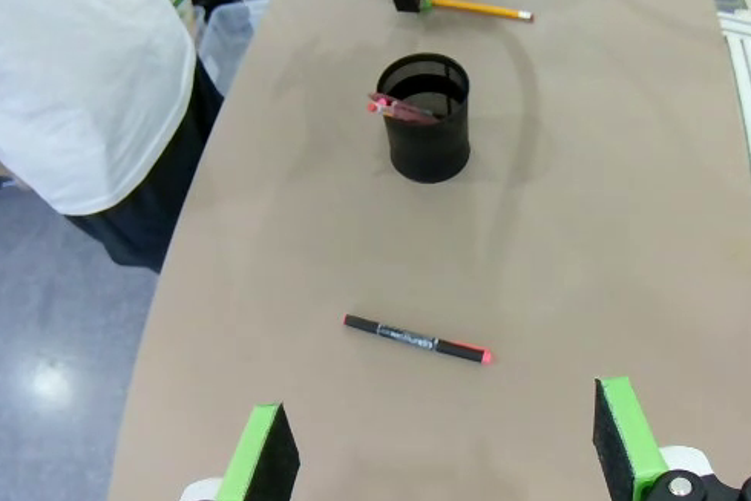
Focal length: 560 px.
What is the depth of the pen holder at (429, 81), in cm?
54.2
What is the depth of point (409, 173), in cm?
54.4
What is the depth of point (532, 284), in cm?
50.4
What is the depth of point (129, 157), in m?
0.621
